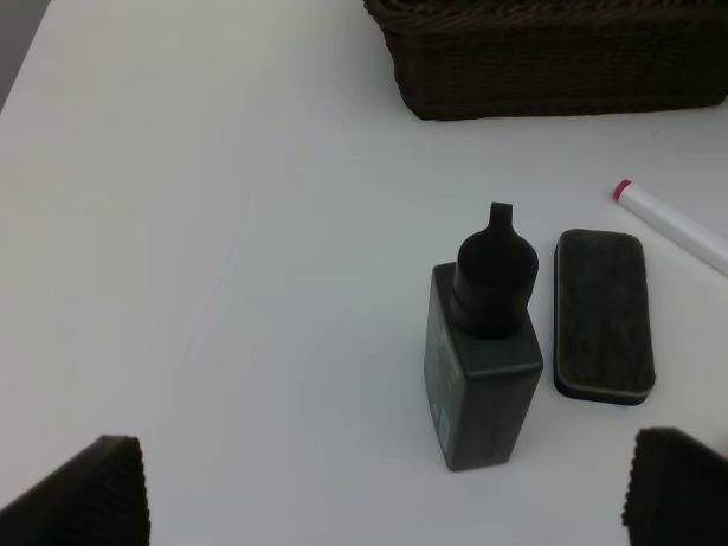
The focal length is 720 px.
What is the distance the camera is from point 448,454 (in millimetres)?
366

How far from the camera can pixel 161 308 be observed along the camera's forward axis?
44.3 centimetres

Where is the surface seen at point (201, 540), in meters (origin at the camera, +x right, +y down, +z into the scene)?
(-0.081, 0.133, 0.361)

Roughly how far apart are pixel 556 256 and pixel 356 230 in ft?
0.422

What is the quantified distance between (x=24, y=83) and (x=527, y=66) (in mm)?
385

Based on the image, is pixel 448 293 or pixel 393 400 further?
pixel 393 400

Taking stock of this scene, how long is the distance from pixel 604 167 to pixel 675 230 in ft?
0.235

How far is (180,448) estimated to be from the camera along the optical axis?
390mm

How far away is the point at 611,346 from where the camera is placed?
1.303ft

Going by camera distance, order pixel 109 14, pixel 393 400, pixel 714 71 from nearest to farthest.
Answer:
1. pixel 393 400
2. pixel 714 71
3. pixel 109 14

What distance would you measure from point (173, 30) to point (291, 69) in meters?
0.115

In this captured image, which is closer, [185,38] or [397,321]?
[397,321]

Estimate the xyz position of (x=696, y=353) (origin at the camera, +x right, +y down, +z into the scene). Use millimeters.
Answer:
(190, 46, 418)

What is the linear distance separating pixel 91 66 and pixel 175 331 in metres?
0.270

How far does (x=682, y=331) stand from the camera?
42.7cm

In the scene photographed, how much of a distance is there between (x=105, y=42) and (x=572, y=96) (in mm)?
377

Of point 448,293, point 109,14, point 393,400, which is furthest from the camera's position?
point 109,14

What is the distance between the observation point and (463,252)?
0.950 ft

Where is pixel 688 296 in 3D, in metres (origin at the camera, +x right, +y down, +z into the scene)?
(0.196, 0.014, 0.441)

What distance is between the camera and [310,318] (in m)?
0.438

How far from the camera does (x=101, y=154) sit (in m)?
0.522

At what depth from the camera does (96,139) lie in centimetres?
53.2

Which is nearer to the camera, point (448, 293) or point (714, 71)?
point (448, 293)
